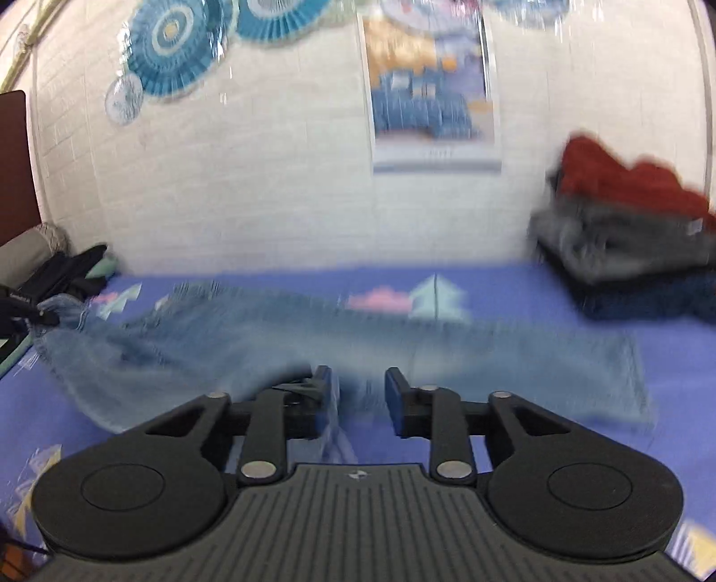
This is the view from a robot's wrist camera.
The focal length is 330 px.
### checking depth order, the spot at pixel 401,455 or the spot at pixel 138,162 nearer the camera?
The spot at pixel 401,455.

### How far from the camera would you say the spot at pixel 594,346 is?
29.2 centimeters.

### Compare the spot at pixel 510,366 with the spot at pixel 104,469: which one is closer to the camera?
The spot at pixel 104,469.

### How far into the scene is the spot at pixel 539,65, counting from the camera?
36.1 centimeters.

